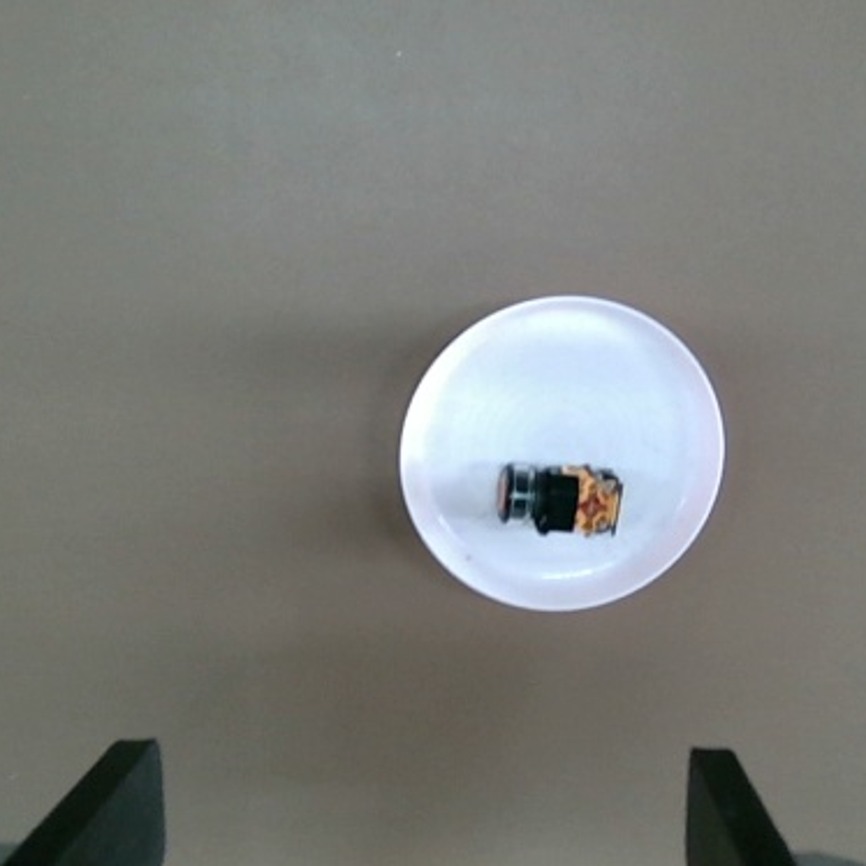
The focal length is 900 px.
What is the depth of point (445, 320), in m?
0.502
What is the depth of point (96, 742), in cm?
55.3
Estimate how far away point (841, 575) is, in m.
0.558
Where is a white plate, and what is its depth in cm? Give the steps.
Pixel: (561, 380)
Endpoints: (401, 453), (723, 453)
Apparent size = 723 - 401 = 322 px
True size: about 18.4 cm
Distance from the camera = focal length * true size / apparent size = 900 * 18.4 / 322 = 51.4 cm
